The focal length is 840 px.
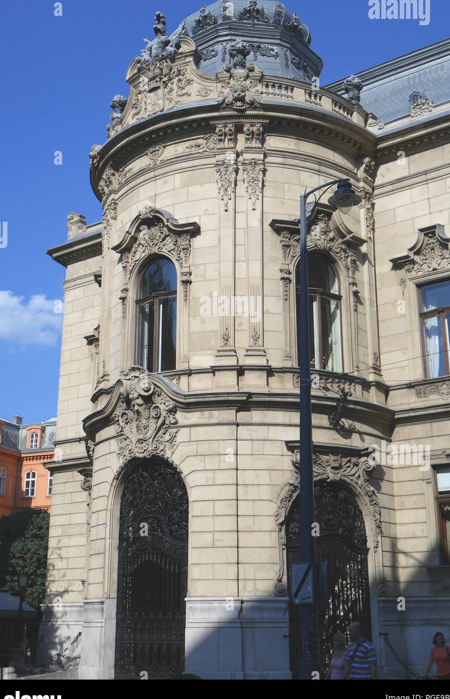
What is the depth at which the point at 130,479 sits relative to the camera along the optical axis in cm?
2141

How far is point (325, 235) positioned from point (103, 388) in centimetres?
735

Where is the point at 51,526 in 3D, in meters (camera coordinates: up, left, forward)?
(-6.23, 6.11, 29.68)

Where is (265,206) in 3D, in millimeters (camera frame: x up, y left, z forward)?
(3756, -1062, 21817)

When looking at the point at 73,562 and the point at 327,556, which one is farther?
the point at 73,562

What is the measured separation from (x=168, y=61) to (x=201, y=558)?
535 inches

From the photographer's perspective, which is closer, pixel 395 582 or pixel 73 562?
pixel 395 582

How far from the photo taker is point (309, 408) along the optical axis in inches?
556

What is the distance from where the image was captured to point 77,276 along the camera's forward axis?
32.1 metres

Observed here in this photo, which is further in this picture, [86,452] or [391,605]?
[86,452]

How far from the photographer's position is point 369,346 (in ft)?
74.3

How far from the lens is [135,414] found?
21159 millimetres

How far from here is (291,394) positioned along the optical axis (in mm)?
20014

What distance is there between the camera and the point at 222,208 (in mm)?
21530

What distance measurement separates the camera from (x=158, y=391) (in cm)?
2063

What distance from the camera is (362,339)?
74.1 ft

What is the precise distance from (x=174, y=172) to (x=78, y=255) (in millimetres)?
10494

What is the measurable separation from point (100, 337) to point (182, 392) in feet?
16.5

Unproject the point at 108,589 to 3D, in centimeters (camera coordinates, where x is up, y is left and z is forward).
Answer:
(-596, 289, 2089)

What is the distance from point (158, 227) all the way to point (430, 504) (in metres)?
10.2
